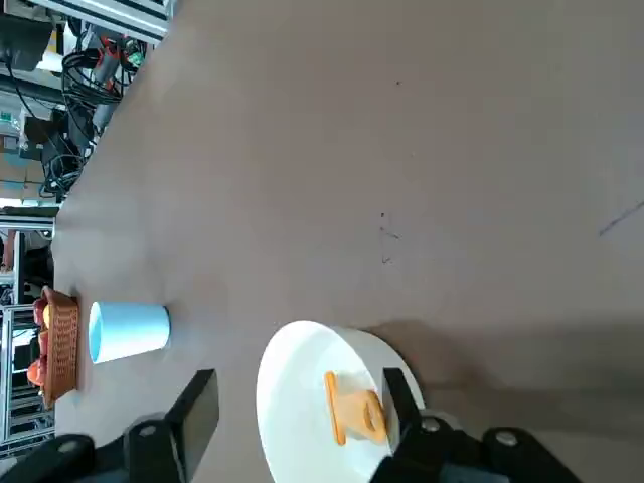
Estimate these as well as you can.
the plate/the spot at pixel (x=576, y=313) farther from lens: the plate
